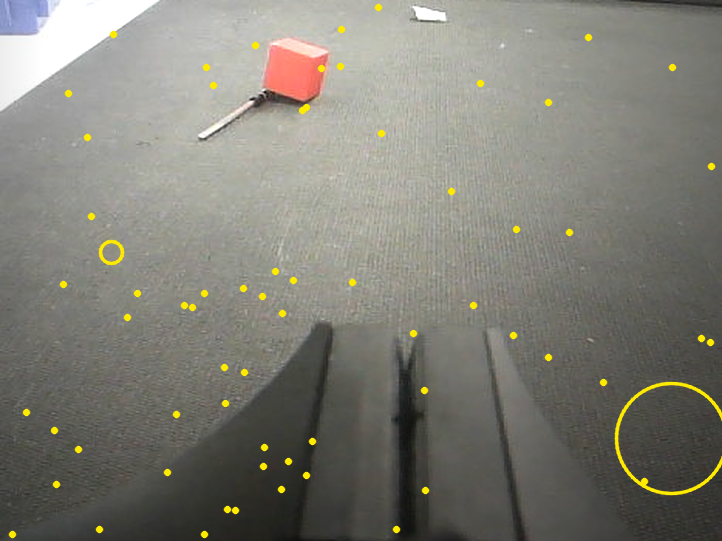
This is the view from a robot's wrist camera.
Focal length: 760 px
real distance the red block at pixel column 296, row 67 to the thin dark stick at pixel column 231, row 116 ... 6.5 cm.
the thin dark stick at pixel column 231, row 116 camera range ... 54.6 cm.
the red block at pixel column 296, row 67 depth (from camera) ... 56.9 cm.
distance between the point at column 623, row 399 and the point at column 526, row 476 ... 23.7 cm.
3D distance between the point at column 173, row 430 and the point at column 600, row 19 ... 75.9 cm.
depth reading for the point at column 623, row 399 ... 30.3 cm.
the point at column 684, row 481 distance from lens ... 26.9 cm.
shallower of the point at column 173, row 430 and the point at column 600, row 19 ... The point at column 173, row 430.
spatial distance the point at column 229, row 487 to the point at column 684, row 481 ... 23.4 cm.
